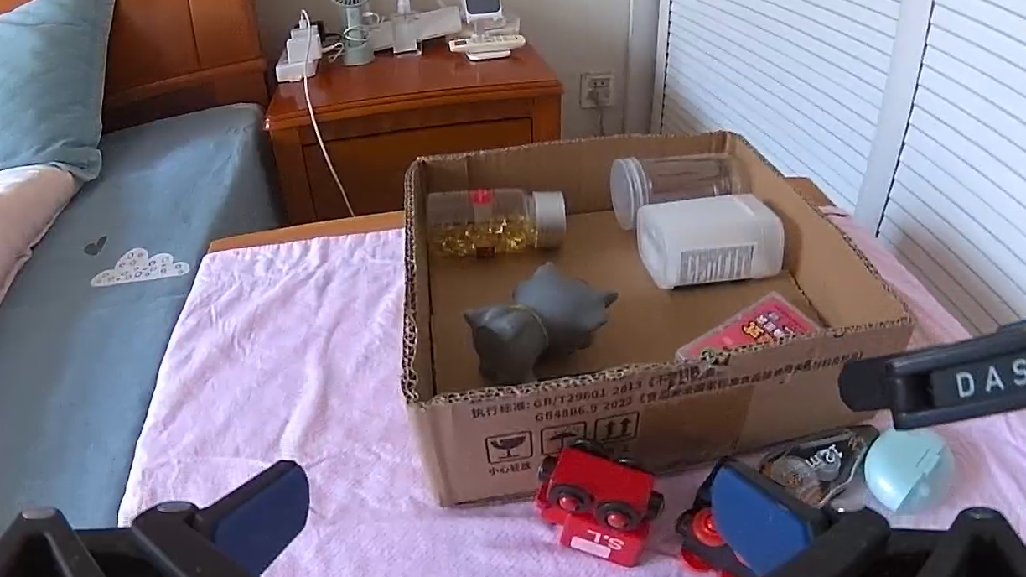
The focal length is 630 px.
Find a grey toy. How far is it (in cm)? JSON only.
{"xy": [552, 318], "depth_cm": 31.9}
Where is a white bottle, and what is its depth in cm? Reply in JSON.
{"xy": [725, 238], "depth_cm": 37.1}
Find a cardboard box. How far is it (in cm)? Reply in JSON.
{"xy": [623, 393], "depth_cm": 26.1}
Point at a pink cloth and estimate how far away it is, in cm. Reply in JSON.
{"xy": [250, 390], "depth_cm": 36.3}
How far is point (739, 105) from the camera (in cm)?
104.5
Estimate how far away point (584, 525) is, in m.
0.26
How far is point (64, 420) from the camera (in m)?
0.45
